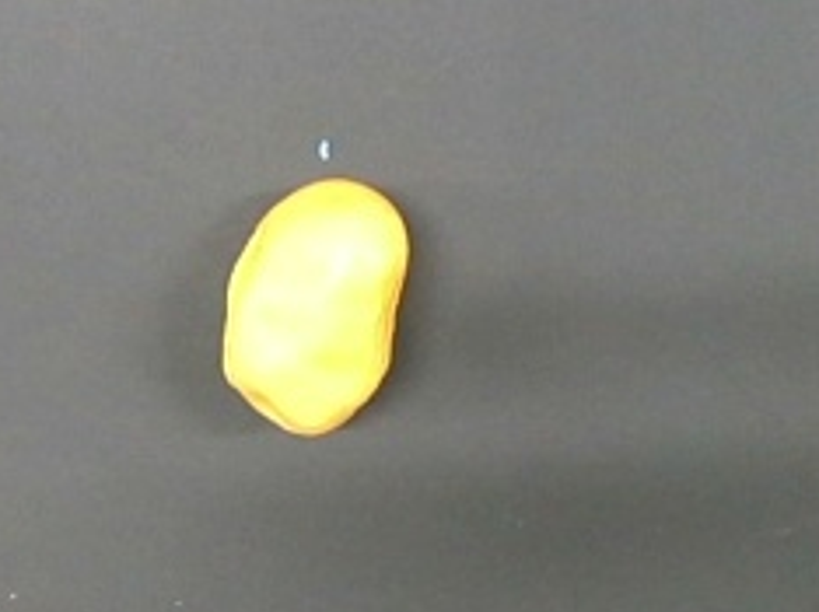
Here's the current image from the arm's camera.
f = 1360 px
Query: what depth is the potato seen at x=316, y=309 at
Options: 10.2 in | 18.9 in
Result: 18.9 in
Query: Determine the physical width of the potato seen at x=316, y=309.
Options: 1.2 in | 0.6 in | 2.5 in | 0.3 in
Result: 2.5 in
Query: how long the potato seen at x=316, y=309 is?
Options: 2.0 in | 3.7 in
Result: 3.7 in
